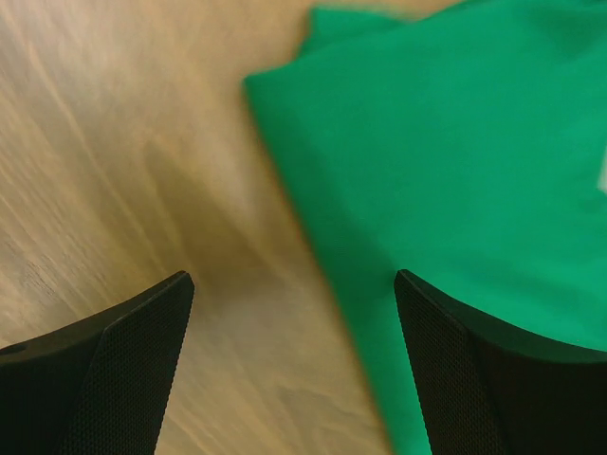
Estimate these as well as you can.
- Give an estimate of the distance between point x=279, y=221 and point x=511, y=56. (in cm)
- 13.8 centimeters.
- Give me the range from the camera to point x=156, y=258. (in cm)
- 16.5 centimeters.
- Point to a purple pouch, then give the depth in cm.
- There isn't a purple pouch in this view.
- Which one is deeper in the image, point x=42, y=385 or the t-shirt at x=455, y=171?
- The t-shirt at x=455, y=171.
